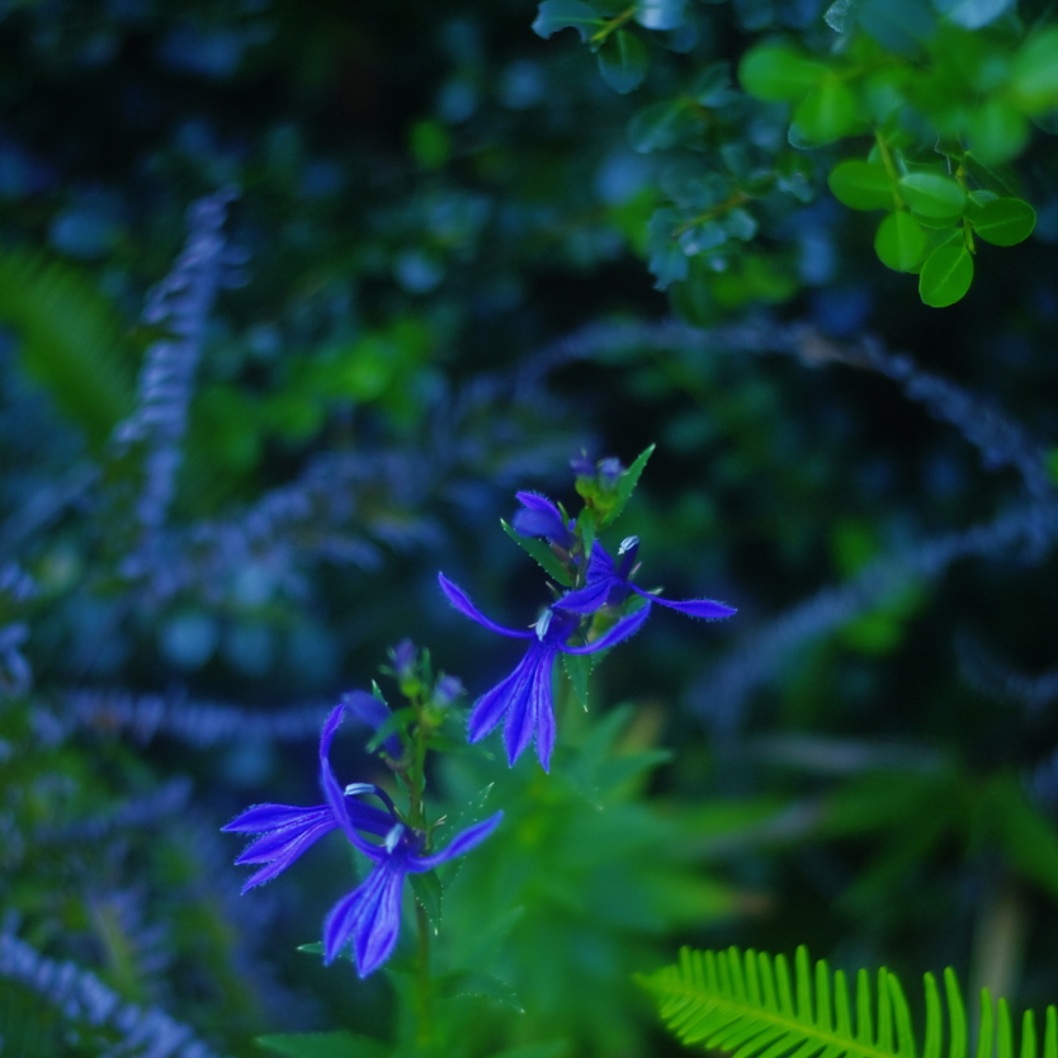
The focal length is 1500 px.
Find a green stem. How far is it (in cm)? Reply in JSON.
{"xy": [424, 982], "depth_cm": 19.2}
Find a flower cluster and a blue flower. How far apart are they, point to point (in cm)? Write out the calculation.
Flower cluster: at (431, 700), depth ~ 17.4 cm
Blue flower: at (560, 628), depth ~ 17.4 cm
Difference in the image plane ~ 1.7 cm
Depth difference = 17.4 - 17.4 = 0.0 cm
Distance = sqrt(difference in the image plane**2 + depth difference**2) = sqrt(1.7**2 + 0.0**2) = 1.7 cm
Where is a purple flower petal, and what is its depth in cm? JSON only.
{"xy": [334, 787], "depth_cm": 16.5}
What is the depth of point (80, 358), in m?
0.286
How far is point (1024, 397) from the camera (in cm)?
29.1
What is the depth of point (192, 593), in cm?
28.3
